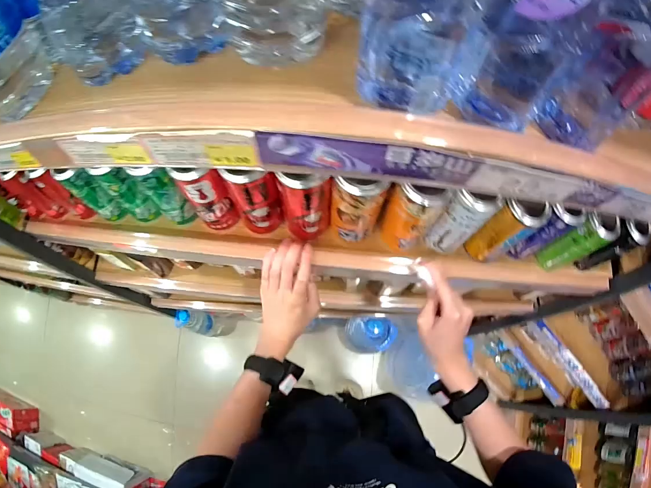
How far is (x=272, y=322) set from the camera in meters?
0.444

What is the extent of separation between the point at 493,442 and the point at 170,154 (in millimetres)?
446

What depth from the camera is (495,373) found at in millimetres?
1185

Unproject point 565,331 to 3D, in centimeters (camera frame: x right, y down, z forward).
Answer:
(67.6, 24.8, 81.6)

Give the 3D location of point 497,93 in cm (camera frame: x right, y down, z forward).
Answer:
(10.6, -9.5, 18.9)

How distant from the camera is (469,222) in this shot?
347 mm

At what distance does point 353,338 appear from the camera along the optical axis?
1153mm

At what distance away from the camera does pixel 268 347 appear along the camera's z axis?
44.6cm

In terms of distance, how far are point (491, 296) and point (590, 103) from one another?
0.546 metres

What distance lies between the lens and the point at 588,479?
679 mm

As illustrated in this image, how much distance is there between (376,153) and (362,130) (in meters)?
0.019

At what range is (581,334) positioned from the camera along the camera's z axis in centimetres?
75.0

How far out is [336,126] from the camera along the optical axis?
6.68 inches

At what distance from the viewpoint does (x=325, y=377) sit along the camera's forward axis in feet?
4.376

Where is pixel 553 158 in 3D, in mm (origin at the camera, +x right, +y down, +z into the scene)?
(136, -52, 177)
